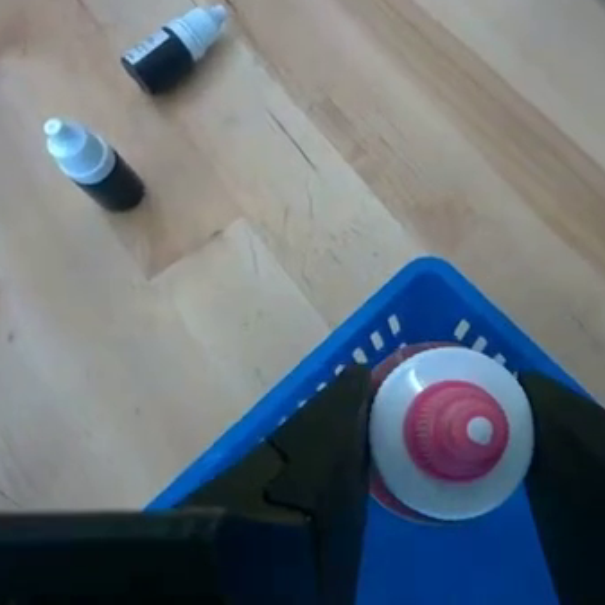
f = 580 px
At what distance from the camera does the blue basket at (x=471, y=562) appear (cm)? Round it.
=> About 19 cm
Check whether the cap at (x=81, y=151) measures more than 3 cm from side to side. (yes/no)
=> No
